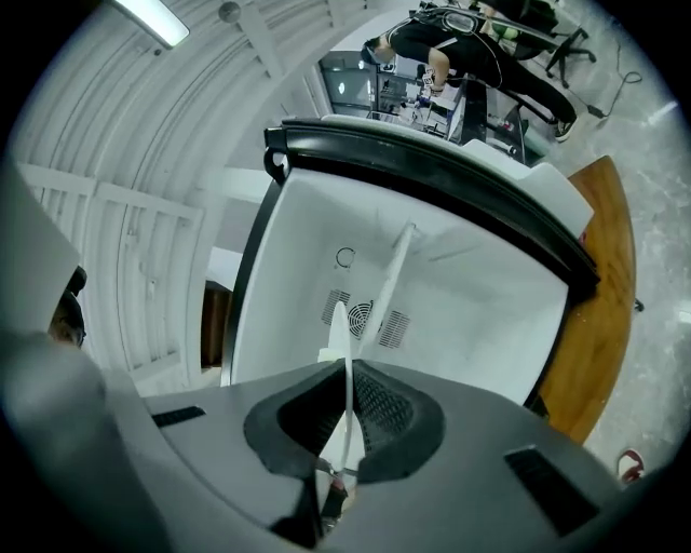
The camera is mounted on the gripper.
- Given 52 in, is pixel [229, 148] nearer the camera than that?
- no
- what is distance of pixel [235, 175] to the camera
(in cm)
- about 238.2 cm
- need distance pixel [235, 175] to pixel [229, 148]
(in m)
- about 0.810 m
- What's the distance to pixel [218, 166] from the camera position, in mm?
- about 2404 mm
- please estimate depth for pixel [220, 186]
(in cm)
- about 248.9 cm
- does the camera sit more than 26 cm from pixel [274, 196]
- yes
